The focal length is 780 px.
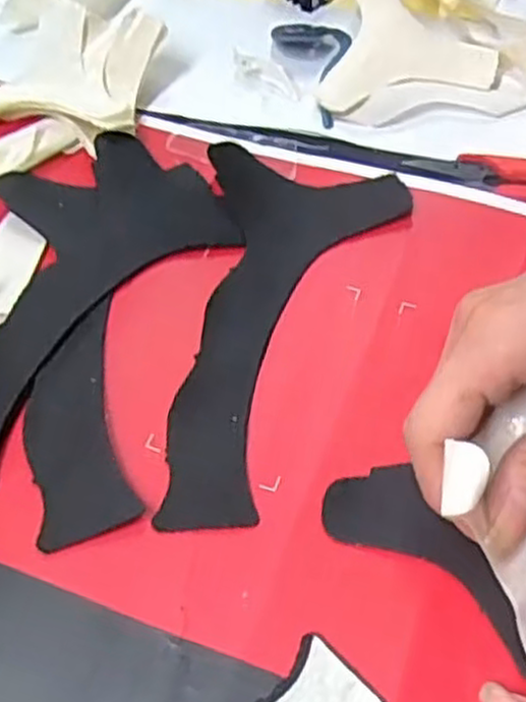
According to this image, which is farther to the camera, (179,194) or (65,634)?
(179,194)

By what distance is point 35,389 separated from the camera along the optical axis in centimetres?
30.2

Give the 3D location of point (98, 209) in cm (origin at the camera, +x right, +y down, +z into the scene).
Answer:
(-7.5, -6.4, 36.0)

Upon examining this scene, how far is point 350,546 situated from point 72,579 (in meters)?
0.095

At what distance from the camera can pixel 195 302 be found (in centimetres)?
32.9

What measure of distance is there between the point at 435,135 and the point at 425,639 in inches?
9.77

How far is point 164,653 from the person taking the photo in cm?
24.9

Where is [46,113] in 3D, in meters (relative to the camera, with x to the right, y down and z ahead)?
(-0.106, -0.116, 0.391)

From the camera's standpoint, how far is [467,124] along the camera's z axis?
392 mm

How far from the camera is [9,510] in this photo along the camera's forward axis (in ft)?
0.902

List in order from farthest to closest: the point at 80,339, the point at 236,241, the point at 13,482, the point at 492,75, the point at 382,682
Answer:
the point at 492,75, the point at 236,241, the point at 80,339, the point at 13,482, the point at 382,682

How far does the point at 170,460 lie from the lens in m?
0.289

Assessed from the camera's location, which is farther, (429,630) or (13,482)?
(13,482)

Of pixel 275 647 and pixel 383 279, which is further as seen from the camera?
pixel 383 279

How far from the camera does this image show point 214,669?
245 mm

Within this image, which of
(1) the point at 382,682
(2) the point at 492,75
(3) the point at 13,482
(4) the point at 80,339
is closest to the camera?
(1) the point at 382,682

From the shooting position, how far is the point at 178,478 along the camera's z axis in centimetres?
28.4

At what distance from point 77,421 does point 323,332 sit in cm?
10.5

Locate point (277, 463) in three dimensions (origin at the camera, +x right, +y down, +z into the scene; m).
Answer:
(0.005, 0.042, 0.286)

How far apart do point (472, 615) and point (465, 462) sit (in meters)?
0.068

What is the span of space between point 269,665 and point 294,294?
0.510 feet

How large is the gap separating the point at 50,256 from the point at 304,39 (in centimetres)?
19.4

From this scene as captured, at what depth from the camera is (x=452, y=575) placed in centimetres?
25.8
